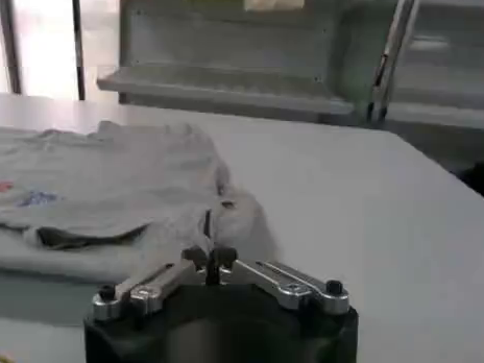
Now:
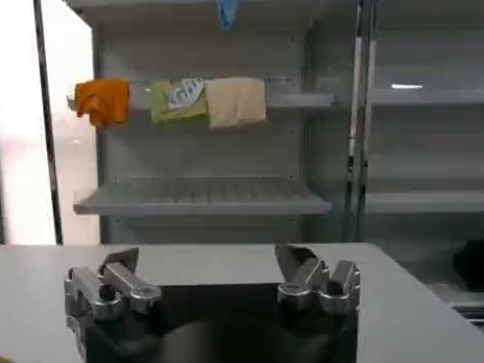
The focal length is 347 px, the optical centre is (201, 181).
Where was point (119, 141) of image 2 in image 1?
[143, 24]
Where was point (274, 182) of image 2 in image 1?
[298, 81]
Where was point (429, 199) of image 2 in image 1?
[451, 115]
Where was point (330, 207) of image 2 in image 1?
[351, 108]
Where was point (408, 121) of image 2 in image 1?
[452, 32]
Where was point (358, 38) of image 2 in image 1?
out of view
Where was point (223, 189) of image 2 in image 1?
[246, 82]
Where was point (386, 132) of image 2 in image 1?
[425, 42]
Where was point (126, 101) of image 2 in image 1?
out of view
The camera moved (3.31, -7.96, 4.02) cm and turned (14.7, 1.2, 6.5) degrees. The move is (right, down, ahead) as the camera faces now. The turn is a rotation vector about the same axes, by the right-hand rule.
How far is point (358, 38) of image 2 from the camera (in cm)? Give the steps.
Match in image 1: out of view, so can't triangulate
Estimated depth: about 99.5 cm
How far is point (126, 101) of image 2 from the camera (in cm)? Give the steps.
Match in image 1: out of view, so can't triangulate
Estimated depth: about 116.2 cm
